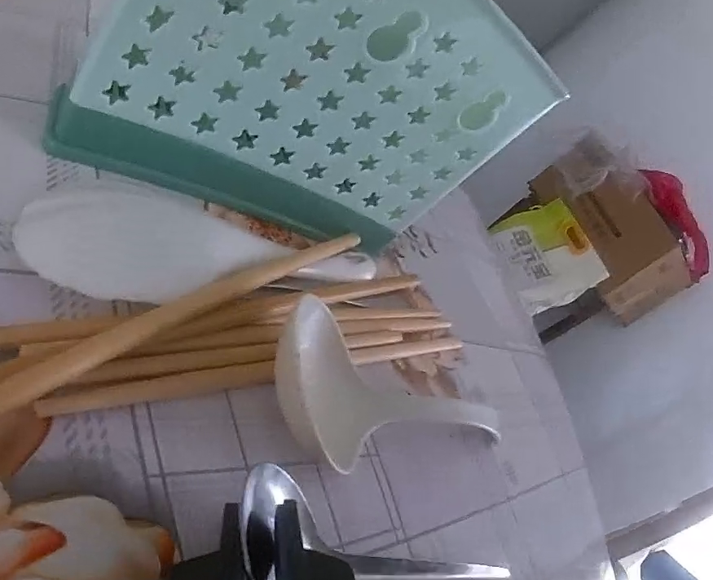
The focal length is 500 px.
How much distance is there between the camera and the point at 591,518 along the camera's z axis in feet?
1.050

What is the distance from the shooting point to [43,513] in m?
0.088

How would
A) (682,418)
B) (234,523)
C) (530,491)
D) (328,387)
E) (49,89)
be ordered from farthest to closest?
(682,418)
(530,491)
(49,89)
(328,387)
(234,523)

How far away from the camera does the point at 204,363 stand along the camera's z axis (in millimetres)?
142

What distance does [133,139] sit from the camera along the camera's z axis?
172mm

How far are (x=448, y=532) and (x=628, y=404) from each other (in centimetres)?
140.2

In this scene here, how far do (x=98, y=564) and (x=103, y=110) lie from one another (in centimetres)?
15.1

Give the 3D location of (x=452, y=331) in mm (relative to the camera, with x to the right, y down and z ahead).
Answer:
(59, 24, 304)

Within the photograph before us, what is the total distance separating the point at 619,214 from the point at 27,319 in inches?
55.32

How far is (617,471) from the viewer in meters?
1.296

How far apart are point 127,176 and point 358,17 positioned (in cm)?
10.7

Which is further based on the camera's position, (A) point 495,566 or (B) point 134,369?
(A) point 495,566

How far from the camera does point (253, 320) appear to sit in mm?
165

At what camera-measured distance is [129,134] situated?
170mm

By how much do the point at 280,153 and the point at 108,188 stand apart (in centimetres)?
7.1

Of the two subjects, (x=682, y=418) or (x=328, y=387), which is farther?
(x=682, y=418)

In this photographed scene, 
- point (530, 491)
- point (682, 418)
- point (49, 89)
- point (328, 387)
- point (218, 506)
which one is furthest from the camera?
point (682, 418)

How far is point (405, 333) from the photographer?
0.841ft

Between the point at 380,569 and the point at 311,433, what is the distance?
5.7cm

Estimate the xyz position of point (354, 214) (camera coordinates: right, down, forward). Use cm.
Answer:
(0.0, -3.7, 24.6)

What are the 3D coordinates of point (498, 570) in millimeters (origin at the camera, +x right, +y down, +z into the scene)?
(70, 121, 196)

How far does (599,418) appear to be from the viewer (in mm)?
1379
